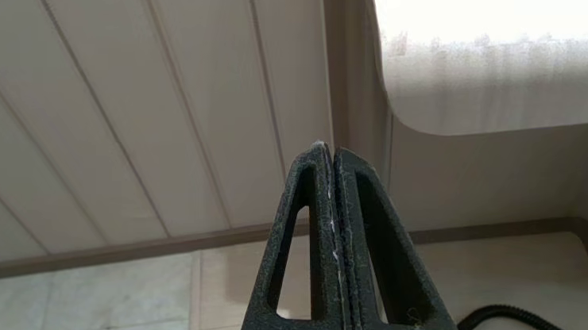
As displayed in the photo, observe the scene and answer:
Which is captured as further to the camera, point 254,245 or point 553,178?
point 254,245

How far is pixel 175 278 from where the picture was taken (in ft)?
3.582

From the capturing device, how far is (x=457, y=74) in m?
0.254

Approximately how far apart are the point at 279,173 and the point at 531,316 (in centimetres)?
51.5

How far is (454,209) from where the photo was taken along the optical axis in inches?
39.27

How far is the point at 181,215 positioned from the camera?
3.539 feet

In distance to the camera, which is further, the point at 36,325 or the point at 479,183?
the point at 36,325

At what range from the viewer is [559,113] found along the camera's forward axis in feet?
0.915

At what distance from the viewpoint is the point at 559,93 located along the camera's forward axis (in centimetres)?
26.6

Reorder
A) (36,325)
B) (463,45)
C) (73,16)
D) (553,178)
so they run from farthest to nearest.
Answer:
(36,325)
(553,178)
(73,16)
(463,45)

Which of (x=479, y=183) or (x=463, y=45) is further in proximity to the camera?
(x=479, y=183)

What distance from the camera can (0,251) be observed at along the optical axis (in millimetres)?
1148

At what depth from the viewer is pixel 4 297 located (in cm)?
111.2

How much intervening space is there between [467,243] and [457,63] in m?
0.825

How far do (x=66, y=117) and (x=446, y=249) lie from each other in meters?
0.727

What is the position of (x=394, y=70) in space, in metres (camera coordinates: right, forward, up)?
(0.049, 0.253, 0.046)

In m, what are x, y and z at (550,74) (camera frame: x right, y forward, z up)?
(0.125, 0.256, 0.044)

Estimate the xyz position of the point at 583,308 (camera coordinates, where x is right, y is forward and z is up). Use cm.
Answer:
(51.2, 90.8, -25.5)

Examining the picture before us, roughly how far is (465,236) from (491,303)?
140 millimetres

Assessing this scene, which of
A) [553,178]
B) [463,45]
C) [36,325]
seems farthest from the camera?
[36,325]

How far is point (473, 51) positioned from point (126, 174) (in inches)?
31.99

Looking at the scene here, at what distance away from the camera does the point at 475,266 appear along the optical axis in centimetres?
97.8

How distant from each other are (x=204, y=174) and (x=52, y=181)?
0.285 meters
